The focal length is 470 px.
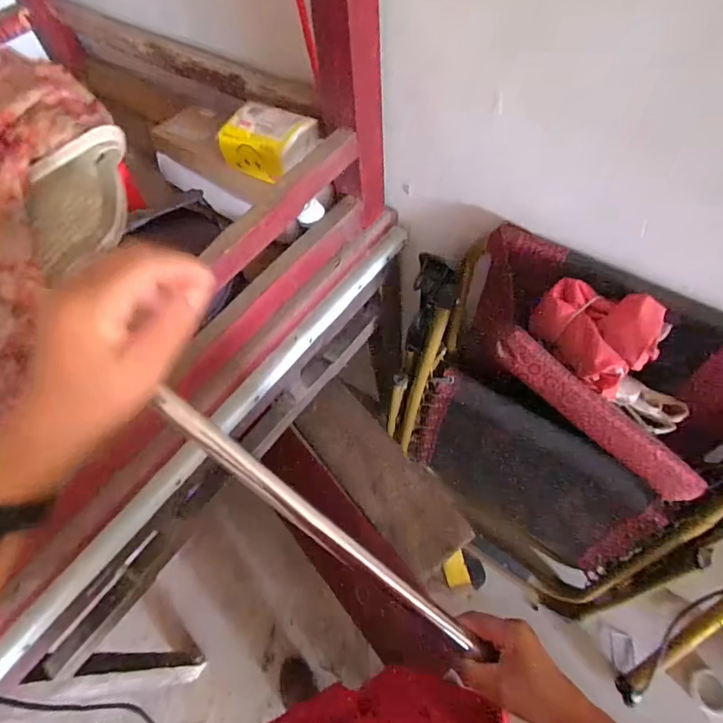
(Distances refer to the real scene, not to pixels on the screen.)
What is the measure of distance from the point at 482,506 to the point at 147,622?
3.091 ft

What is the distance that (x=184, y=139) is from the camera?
825 millimetres

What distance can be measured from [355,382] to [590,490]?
54.0 cm

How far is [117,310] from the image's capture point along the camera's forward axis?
0.801ft

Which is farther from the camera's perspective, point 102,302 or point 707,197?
point 707,197

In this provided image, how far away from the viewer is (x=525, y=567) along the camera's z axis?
1125 mm

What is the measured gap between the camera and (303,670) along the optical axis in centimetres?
123.7

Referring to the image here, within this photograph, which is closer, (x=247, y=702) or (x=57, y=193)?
(x=57, y=193)

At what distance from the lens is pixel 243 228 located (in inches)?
22.65

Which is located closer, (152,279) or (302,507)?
(152,279)

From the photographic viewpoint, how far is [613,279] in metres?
0.633

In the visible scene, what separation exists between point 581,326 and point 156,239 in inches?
22.84

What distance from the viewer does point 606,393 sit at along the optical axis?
651 millimetres

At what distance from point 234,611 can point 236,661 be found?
0.121m

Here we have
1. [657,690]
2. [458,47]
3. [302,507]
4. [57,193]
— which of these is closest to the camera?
[57,193]

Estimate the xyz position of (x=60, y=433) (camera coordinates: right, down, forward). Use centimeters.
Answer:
(-16.1, 3.8, 24.9)

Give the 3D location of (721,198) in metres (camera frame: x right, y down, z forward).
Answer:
(0.403, -0.182, 0.521)

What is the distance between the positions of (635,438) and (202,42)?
104.1 centimetres

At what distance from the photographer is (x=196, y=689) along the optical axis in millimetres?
1206

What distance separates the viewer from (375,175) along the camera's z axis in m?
0.745

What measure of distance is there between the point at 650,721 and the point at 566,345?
1185 mm

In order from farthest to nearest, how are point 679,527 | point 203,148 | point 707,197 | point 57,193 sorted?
1. point 203,148
2. point 679,527
3. point 707,197
4. point 57,193

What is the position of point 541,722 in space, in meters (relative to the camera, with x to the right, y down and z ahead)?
(0.152, 0.305, 0.394)
